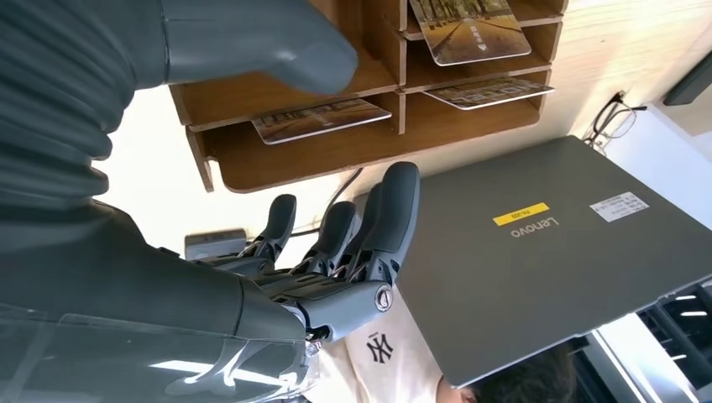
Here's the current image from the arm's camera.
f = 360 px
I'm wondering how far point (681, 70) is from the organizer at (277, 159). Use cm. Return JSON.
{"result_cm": 65.4}
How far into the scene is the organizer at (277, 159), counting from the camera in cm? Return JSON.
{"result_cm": 18.6}
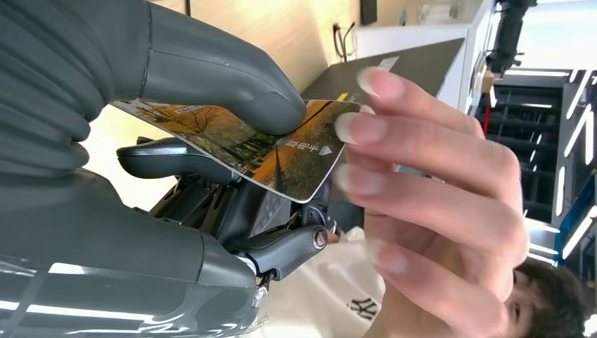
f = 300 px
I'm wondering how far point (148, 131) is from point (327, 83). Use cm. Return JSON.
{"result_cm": 33.3}
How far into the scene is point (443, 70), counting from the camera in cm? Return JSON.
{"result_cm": 41.8}
